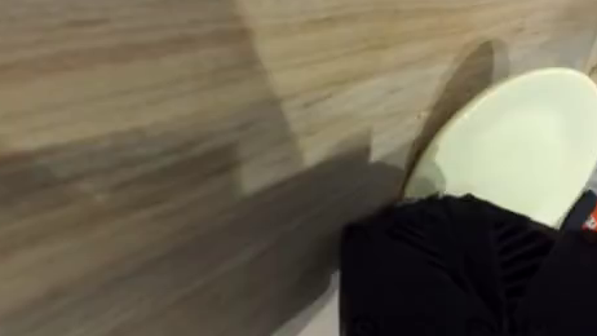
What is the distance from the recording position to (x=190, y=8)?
0.277ft

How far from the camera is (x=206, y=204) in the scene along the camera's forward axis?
0.108m

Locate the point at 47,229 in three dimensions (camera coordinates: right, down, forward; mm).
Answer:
(-42, 10, 81)

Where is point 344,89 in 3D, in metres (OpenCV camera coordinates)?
(0.013, -0.022, 0.131)

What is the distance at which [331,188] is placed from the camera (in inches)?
5.82

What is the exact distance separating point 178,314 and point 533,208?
0.174 metres

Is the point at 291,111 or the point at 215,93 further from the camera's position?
the point at 291,111

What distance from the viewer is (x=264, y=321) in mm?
149

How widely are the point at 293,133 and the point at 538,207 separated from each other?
153 millimetres

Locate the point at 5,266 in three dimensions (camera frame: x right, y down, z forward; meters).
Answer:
(-0.047, 0.016, 0.079)

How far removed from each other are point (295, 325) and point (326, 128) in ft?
0.250

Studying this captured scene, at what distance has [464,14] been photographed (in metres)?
0.170

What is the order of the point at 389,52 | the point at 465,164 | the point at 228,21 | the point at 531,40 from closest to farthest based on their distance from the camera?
1. the point at 228,21
2. the point at 389,52
3. the point at 465,164
4. the point at 531,40

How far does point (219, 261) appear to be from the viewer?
0.392 ft

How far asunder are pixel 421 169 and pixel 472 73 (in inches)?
1.95

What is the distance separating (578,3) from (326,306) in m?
0.254

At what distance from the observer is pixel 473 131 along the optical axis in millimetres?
190

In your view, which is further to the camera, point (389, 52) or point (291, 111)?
point (389, 52)

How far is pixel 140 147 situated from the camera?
8.8 centimetres

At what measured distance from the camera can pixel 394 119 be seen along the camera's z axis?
0.162 m

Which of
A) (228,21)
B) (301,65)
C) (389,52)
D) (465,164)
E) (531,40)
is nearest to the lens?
(228,21)

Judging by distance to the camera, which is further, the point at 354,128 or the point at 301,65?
the point at 354,128

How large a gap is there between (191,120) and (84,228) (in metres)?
0.028
